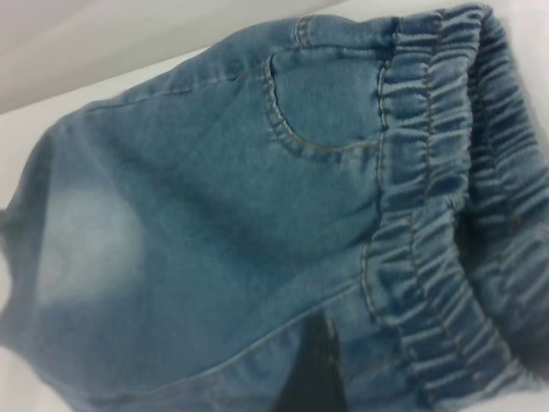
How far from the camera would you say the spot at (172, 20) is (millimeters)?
Close to 502 mm.
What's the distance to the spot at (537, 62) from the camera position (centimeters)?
Approximately 27.1 cm.
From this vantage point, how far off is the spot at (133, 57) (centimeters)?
It's 59.0 cm away.
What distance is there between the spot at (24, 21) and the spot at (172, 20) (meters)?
I'd say 0.173 m.
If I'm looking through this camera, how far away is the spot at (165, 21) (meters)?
It's roughly 0.508 m from the lens.
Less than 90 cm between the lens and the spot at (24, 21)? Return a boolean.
True
